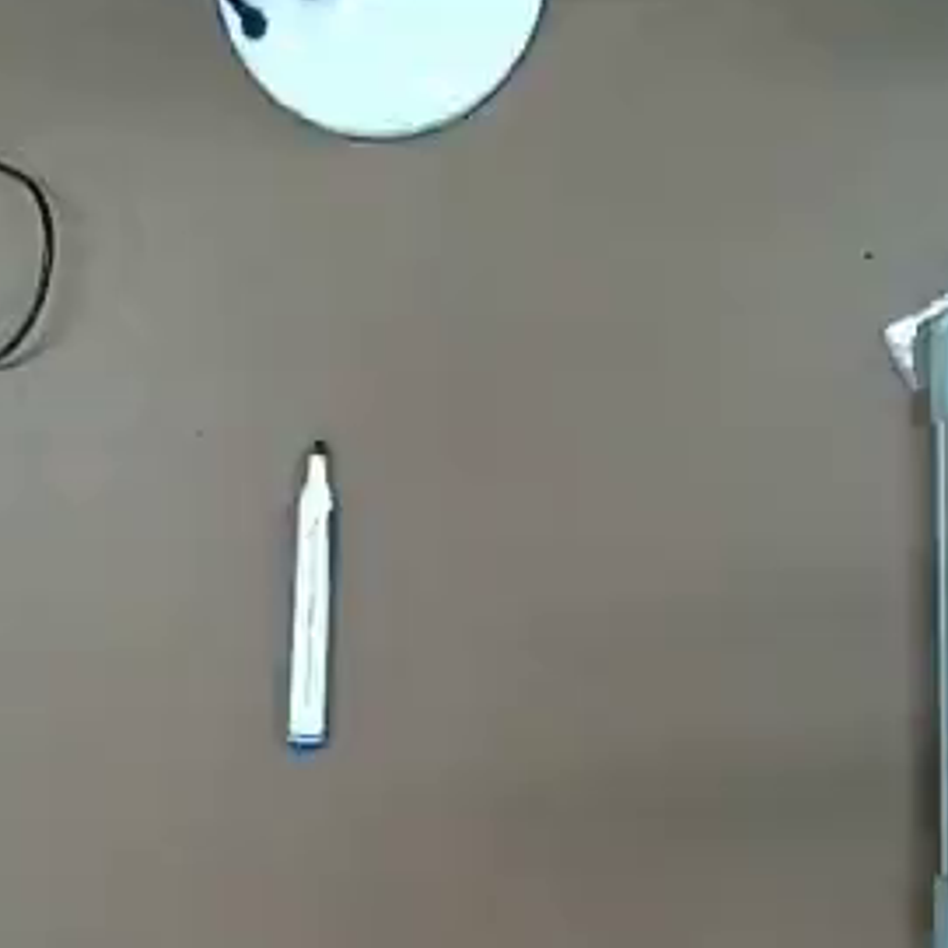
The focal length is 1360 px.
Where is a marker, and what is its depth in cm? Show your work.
Position in the image: (309, 599)
Edge pixels: (307, 750), (320, 443)
Span in pixels = sqrt((320 - 307)**2 + (750 - 443)**2) = 307 px
Physical span ~ 13.6 cm
Distance = focal length * physical span / span in pixels = 1360 * 13.6 / 307 = 60.2 cm
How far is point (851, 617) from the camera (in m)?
0.599
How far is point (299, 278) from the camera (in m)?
0.593
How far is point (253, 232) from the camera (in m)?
0.591
